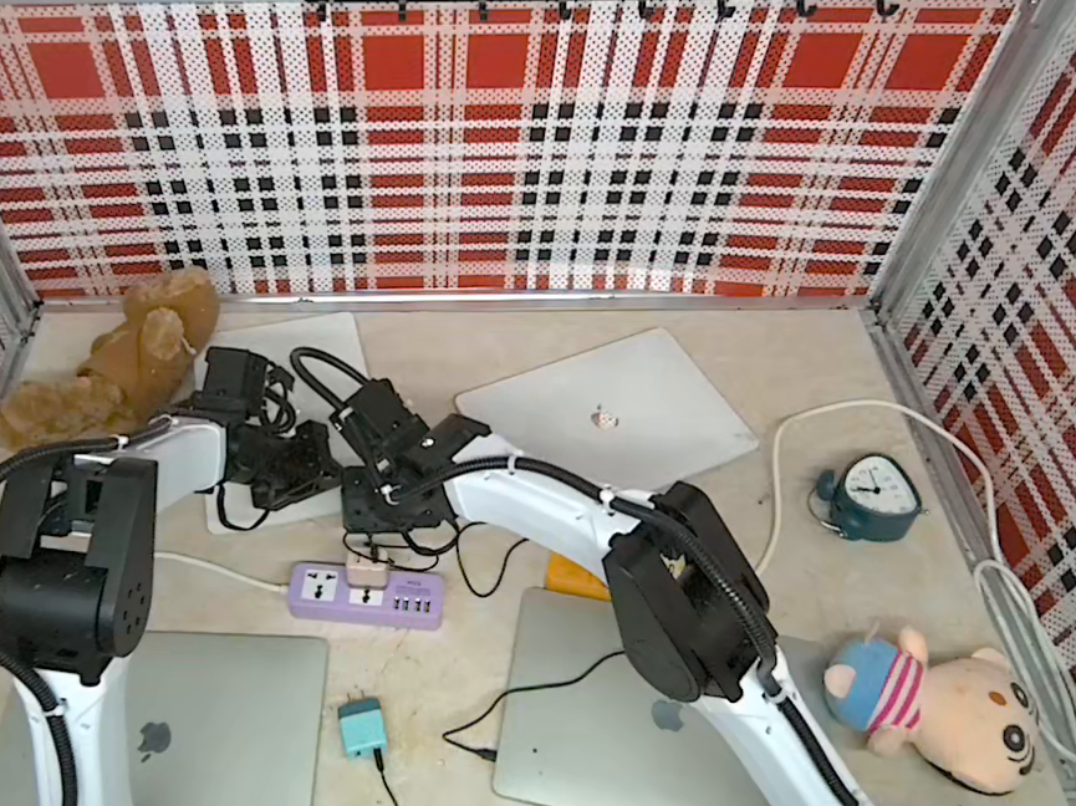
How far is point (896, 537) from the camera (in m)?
0.99
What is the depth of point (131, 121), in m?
1.06
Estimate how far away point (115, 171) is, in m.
1.12
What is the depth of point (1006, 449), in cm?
104.2
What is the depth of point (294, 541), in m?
1.00
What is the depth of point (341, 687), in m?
0.90
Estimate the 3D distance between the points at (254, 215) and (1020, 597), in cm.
100.4
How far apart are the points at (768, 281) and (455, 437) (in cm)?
69.3
